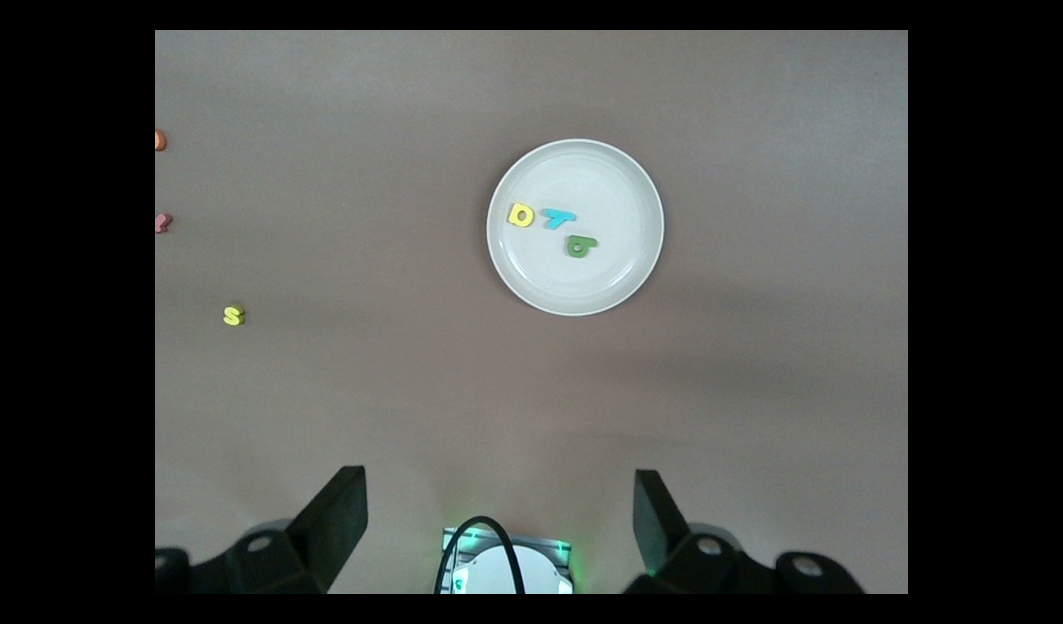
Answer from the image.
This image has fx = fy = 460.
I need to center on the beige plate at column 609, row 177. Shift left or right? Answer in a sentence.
The lateral correction needed for the beige plate at column 609, row 177 is to the right.
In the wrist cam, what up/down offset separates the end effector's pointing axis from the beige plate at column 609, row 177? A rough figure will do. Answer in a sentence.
Looking through the wrist camera, the vertical separation between the gripper's forward line and the beige plate at column 609, row 177 is 17 centimetres up.
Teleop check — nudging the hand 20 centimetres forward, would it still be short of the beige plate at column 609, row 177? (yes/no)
Yes
